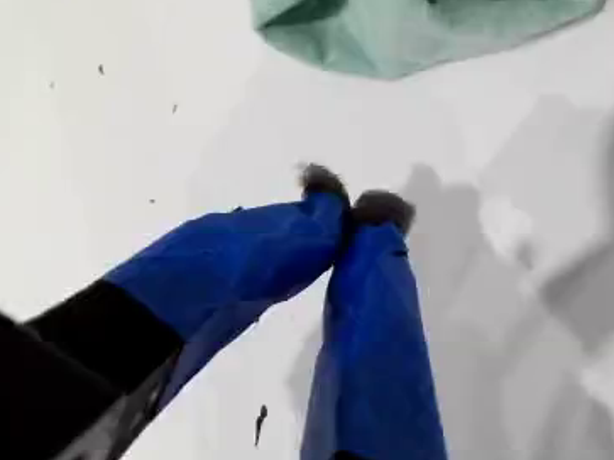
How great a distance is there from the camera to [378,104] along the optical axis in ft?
0.678

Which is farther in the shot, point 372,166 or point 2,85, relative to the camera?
point 2,85

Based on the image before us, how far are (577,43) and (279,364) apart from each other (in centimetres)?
11.0

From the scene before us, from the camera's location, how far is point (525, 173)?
18.5 cm

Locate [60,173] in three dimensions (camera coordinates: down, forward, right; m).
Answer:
(-0.018, 0.269, -0.078)

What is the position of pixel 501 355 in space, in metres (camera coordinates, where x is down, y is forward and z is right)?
(0.029, 0.185, 0.044)

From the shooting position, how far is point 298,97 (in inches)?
8.68

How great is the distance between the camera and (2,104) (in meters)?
0.290

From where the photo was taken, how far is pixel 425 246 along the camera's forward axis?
7.74 inches

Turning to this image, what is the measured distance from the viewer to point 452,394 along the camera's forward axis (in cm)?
19.1

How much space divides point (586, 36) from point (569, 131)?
20 millimetres

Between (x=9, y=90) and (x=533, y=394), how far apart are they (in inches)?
7.95

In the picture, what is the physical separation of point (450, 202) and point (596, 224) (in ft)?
0.111

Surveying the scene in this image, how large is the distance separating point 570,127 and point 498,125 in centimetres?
1.7

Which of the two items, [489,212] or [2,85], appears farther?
[2,85]

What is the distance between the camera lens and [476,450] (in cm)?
18.7

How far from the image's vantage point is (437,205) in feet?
0.644

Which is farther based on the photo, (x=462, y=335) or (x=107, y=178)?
(x=107, y=178)

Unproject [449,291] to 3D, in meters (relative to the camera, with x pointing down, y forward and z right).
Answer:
(0.015, 0.193, 0.033)

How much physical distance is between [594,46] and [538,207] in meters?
0.036

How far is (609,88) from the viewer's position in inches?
6.91
